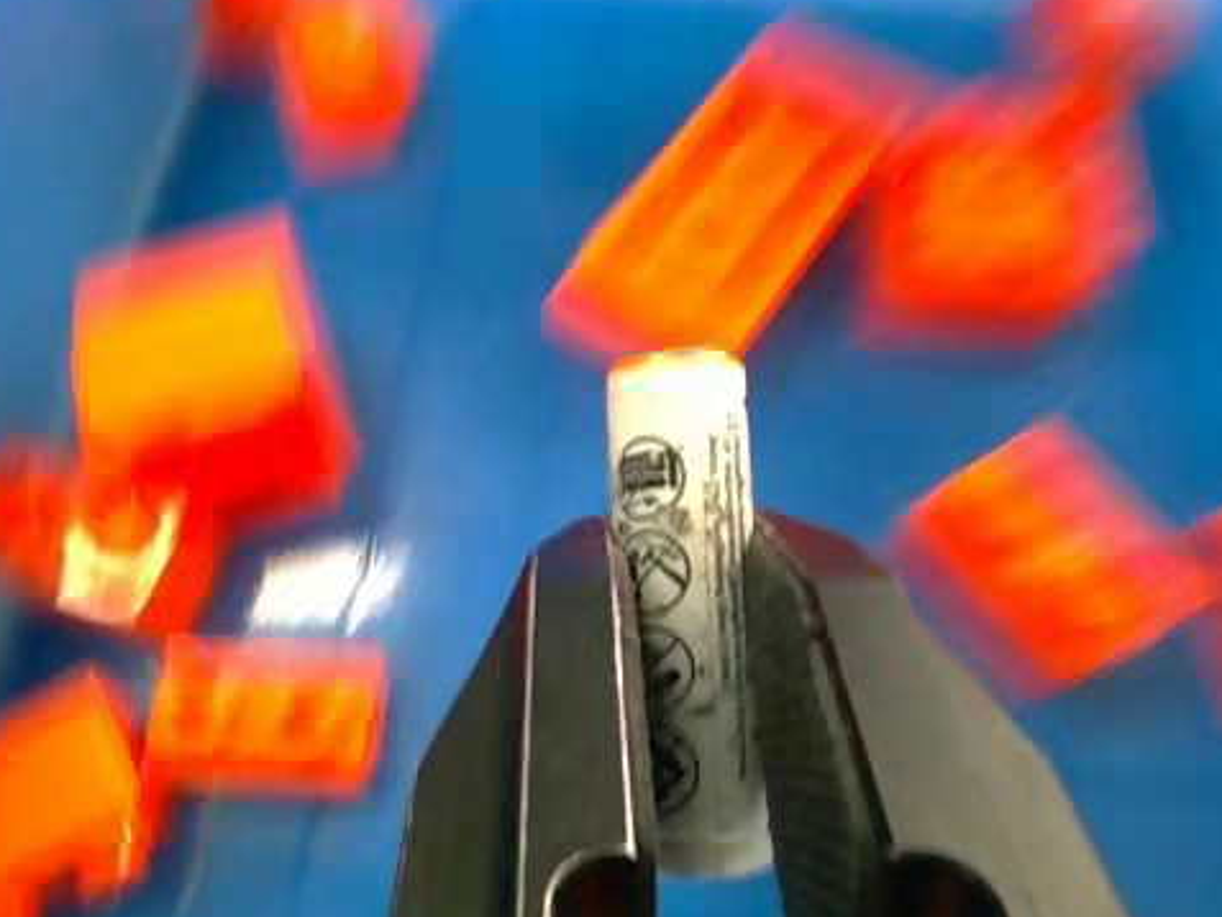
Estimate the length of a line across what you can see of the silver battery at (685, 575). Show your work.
Real span ≈ 4.9 cm
Edge pixels: (674, 353), (700, 875)
Span in pixels = √((700 − 674)² + (875 − 353)²) = 523 px
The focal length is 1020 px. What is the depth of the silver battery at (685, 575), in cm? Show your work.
Distance = focal length × real span ÷ span in pixels = 1020 × 4.9 ÷ 523 = 9.6 cm
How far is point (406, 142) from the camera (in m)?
0.214
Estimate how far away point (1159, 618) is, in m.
0.154
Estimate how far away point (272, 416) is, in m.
0.159
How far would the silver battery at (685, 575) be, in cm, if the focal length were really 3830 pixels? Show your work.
Distance = focal length × real span ÷ span in pixels = 3830 × 4.9 ÷ 523 = 35.9 cm
